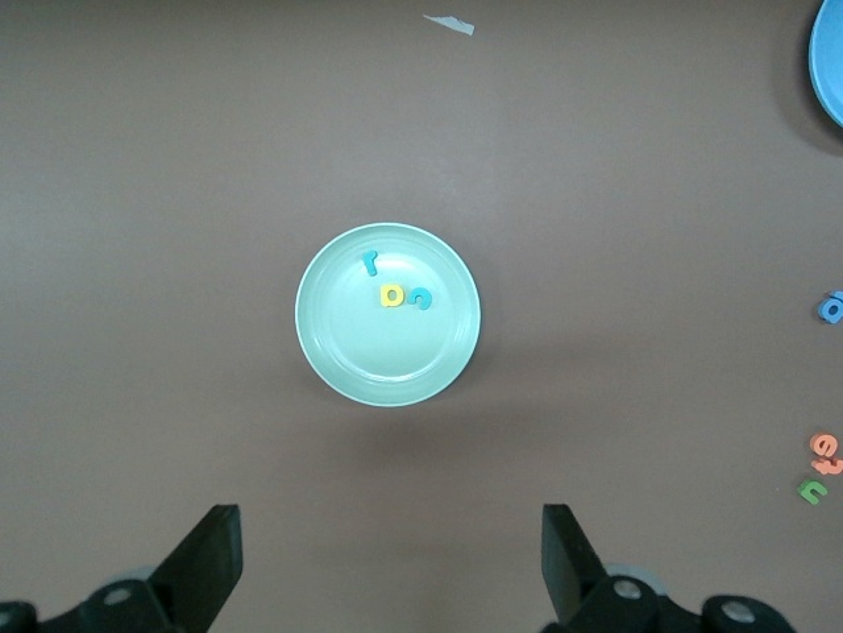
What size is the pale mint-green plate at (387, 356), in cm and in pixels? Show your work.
True span ≈ 19.8 cm
Edges: (295, 314), (480, 314)
Span in pixels = 480 - 295 = 185 px
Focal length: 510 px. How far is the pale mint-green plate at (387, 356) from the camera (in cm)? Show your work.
Distance = focal length * true span / span in pixels = 510 * 19.8 / 185 = 54.6 cm
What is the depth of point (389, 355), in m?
0.569
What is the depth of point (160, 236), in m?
0.567
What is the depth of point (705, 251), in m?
0.553
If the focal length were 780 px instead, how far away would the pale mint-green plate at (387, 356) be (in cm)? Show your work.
Distance = focal length * true span / span in pixels = 780 * 19.8 / 185 = 83.5 cm
